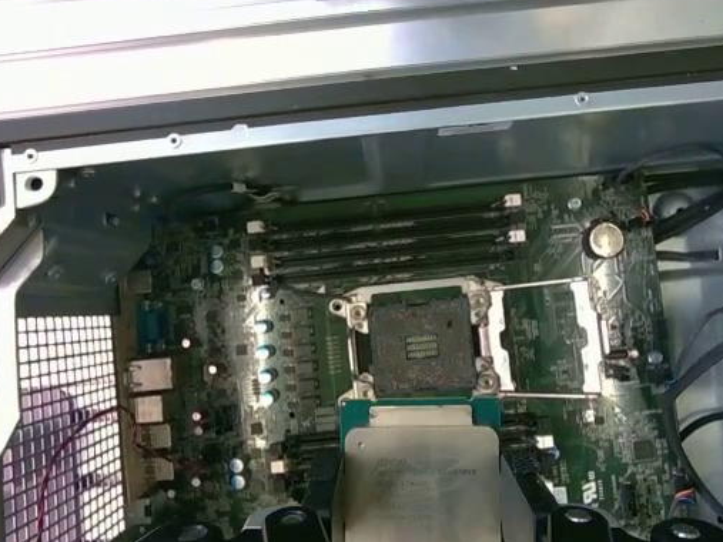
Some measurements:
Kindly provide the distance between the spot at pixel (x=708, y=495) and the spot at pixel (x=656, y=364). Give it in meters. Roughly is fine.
~0.07 m.

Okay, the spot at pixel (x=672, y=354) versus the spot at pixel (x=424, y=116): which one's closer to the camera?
The spot at pixel (x=424, y=116).

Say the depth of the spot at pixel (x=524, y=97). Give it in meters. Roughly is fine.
~0.19 m.

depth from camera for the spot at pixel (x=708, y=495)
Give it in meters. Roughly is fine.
~0.30 m.

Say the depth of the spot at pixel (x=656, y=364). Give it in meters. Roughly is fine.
~0.32 m.

